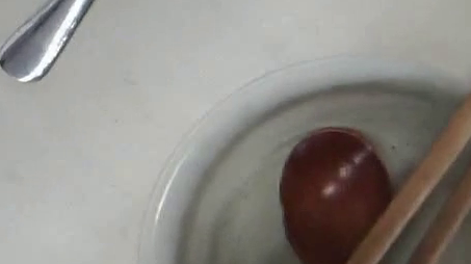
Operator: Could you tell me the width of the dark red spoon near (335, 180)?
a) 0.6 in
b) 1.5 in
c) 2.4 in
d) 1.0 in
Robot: b
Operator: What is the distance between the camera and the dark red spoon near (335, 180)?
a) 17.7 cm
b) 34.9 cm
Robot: a
